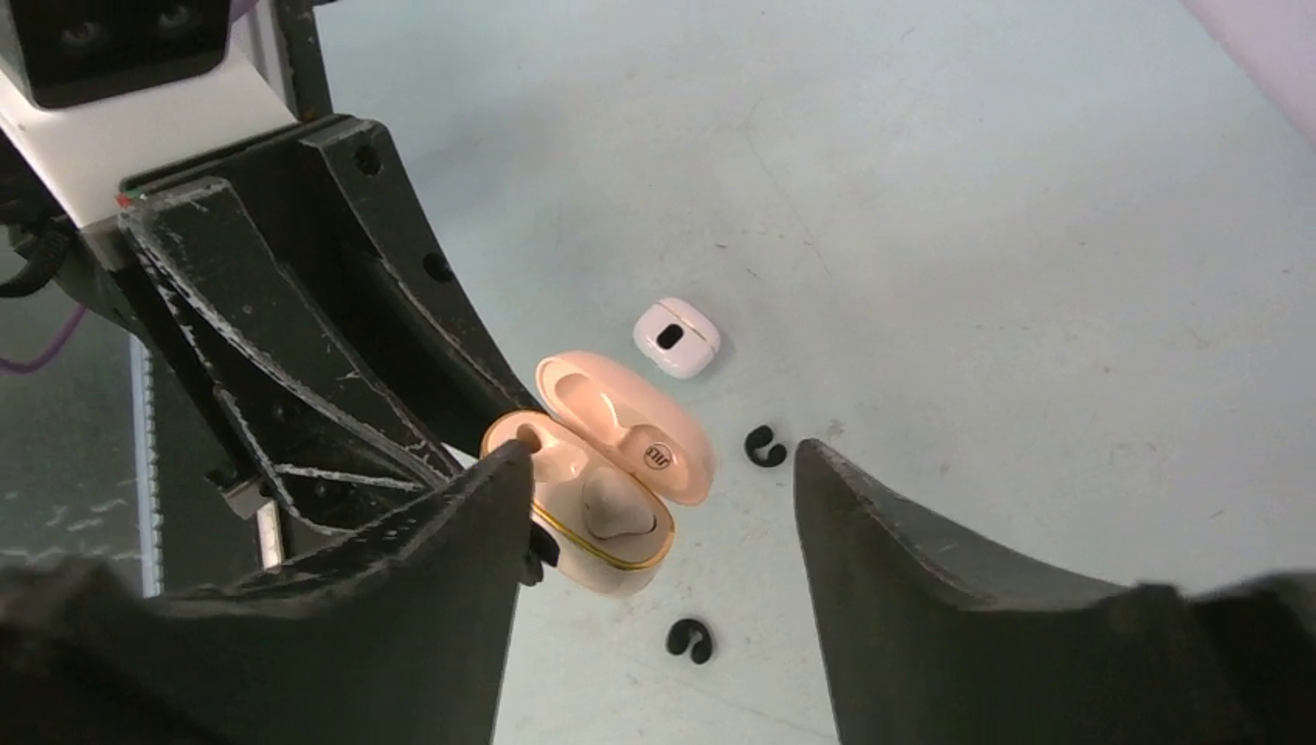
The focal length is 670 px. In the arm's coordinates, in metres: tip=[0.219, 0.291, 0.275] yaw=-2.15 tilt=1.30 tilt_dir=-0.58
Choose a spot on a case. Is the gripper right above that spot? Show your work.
Case: pixel (598, 528)
Going straight down, the gripper lands at: (661, 466)
Error right in the image ≈ -0.016 m
Error up in the image ≈ -0.014 m
Image right, in the arm's axes = (cos(yaw), sin(yaw)) = (cos(-2.15), sin(-2.15)) = (-0.547, -0.837)
Image up, in the arm's axes = (-sin(yaw), cos(yaw)) = (0.837, -0.547)
Move = error right × image right + error up × image up = -0.016 × (-0.547, -0.837) + (-0.014) × (0.837, -0.547) = (-0.003, 0.021) m
Target = tip + move = (0.219, 0.291) + (-0.003, 0.021) = (0.216, 0.312) m
Distance to move = √((-0.003)² + 0.021²) = 0.021 m
Lined up (within 0.02 m)? 0.021 ≥ 0.02, so no
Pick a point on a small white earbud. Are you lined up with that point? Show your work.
Small white earbud: pixel (677, 337)
Going straight down, the gripper lands at: (661, 466)
Error right in the image ≈ 0.004 m
Error up in the image ≈ 0.152 m
Image right, in the arm's axes = (cos(yaw), sin(yaw)) = (cos(-2.15), sin(-2.15)) = (-0.547, -0.837)
Image up, in the arm's axes = (-sin(yaw), cos(yaw)) = (0.837, -0.547)
Move = error right × image right + error up × image up = 0.004 × (-0.547, -0.837) + 0.152 × (0.837, -0.547) = (0.125, -0.086) m
Target = tip + move = (0.219, 0.291) + (0.125, -0.086) = (0.344, 0.205) m
Distance to move = √(0.125² + (-0.086)²) = 0.152 m
Lined up (within 0.02 m)? 0.152 ≥ 0.02, so no
